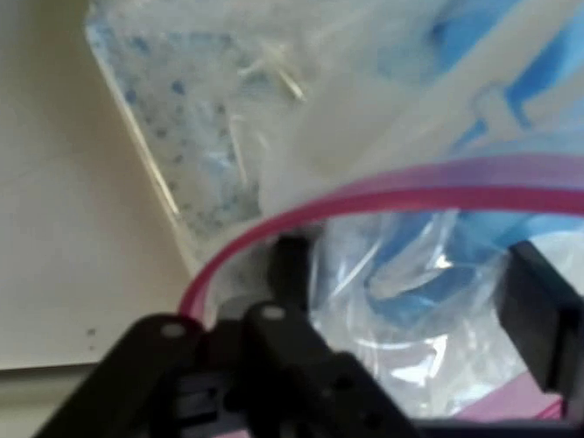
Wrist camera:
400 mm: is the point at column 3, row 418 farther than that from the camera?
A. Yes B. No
B. No
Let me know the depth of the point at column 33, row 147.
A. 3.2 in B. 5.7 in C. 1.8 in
B. 5.7 in
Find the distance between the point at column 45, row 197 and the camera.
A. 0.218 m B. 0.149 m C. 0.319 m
B. 0.149 m
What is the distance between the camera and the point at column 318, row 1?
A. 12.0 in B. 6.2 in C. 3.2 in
B. 6.2 in
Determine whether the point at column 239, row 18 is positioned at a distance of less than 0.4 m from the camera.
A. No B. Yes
B. Yes
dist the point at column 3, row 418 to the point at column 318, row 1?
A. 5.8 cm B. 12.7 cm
B. 12.7 cm
